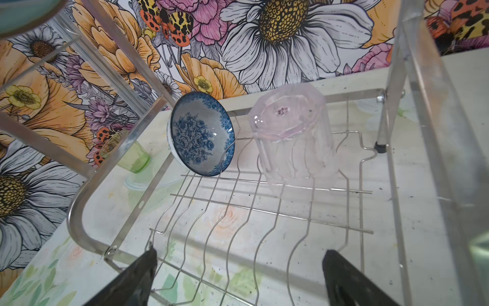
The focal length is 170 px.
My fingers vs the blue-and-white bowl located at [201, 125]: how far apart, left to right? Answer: Left by 2.5 inches
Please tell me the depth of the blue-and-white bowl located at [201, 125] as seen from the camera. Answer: 11.8 inches
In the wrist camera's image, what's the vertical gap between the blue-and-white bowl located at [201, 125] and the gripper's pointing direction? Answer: Up by 0.2 inches
